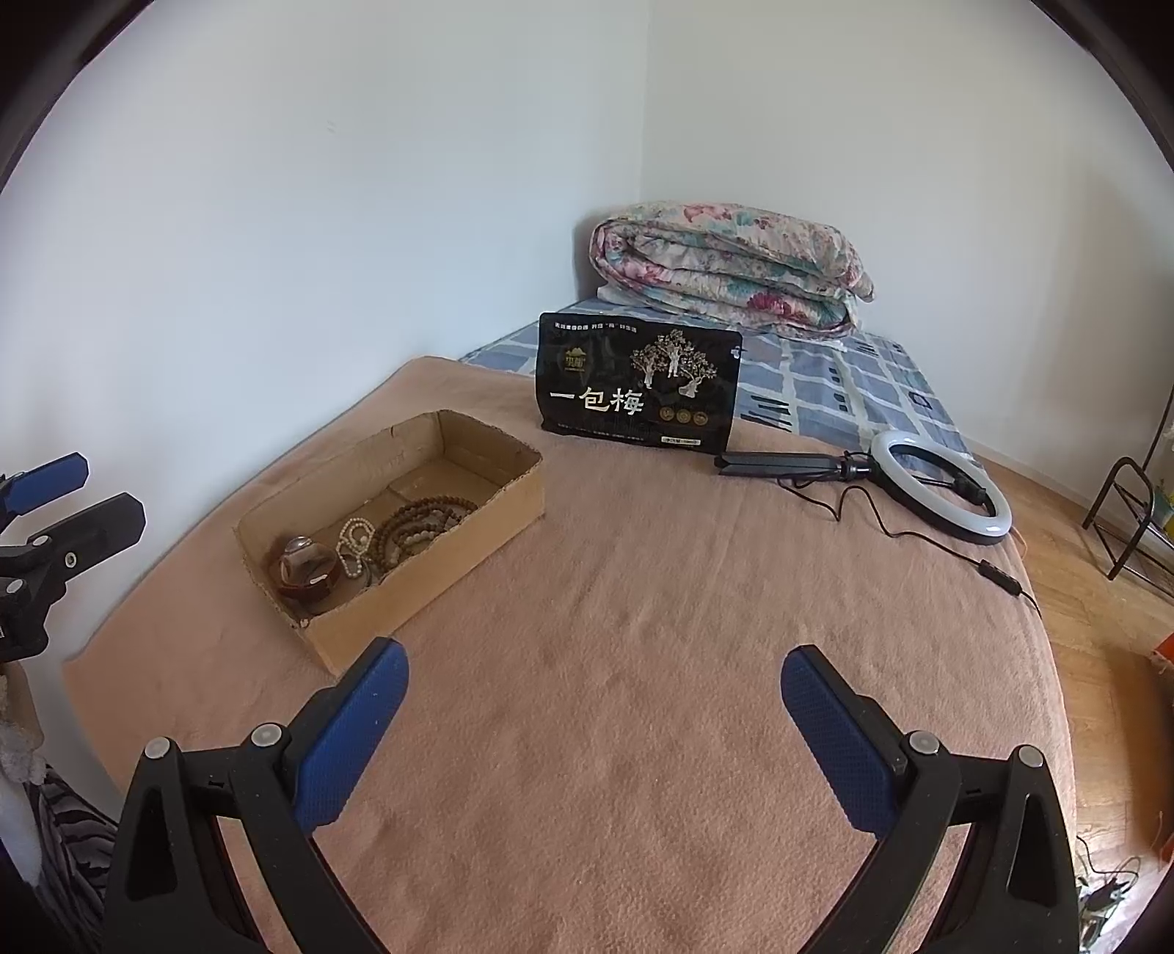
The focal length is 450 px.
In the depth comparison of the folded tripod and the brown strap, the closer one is the brown strap.
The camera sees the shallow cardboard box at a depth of 34.8 centimeters.
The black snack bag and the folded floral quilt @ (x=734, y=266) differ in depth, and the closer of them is the black snack bag.
